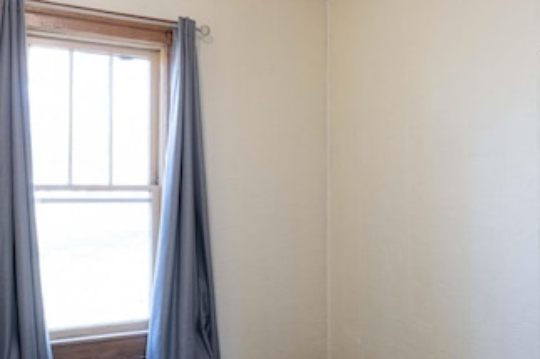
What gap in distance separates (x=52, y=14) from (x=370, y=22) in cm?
172

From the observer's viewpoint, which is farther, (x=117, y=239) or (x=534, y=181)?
(x=117, y=239)

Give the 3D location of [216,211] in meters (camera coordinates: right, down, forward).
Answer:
(-0.31, 0.19, 3.30)

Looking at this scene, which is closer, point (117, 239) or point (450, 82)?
point (450, 82)

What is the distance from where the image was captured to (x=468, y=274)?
2.55 metres

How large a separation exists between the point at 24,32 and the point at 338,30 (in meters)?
1.80

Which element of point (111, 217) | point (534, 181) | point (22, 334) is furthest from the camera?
point (111, 217)

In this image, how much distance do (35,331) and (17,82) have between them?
1174 millimetres

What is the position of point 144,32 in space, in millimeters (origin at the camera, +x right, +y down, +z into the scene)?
(-685, -811, 3153)

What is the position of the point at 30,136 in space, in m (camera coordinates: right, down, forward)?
(-1.14, -0.21, 2.78)

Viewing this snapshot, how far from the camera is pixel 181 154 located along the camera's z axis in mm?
3061

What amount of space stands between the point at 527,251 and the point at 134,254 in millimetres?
2060

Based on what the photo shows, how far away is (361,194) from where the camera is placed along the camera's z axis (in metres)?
3.33

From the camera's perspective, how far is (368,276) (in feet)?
10.7

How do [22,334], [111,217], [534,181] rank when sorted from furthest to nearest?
[111,217]
[22,334]
[534,181]

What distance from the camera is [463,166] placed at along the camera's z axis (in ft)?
8.47

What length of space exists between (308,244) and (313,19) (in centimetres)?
145

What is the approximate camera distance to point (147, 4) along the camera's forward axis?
10.3ft

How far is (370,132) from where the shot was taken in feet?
10.7

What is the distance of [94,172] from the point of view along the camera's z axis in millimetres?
3094

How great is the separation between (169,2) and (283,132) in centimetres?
100

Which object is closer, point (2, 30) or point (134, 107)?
point (2, 30)

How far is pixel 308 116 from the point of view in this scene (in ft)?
11.7
